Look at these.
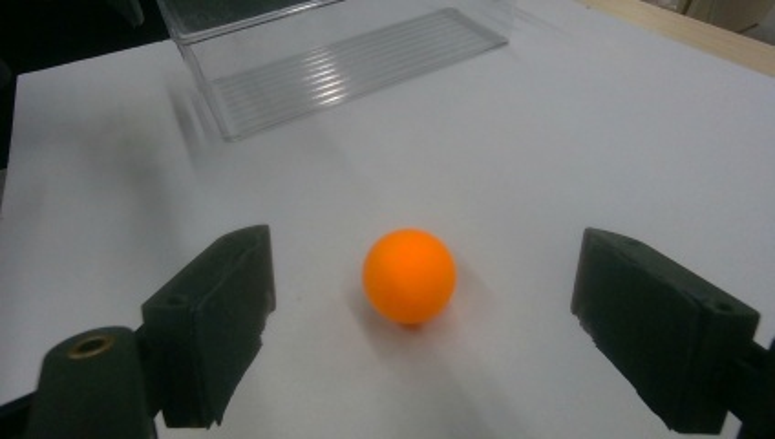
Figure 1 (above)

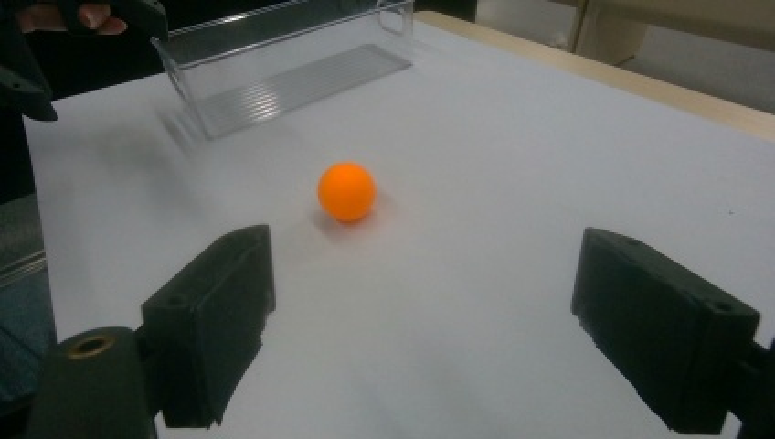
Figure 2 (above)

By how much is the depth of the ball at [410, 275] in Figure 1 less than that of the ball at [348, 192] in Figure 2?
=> 10.6 cm
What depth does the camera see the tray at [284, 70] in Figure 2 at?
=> 38.6 cm
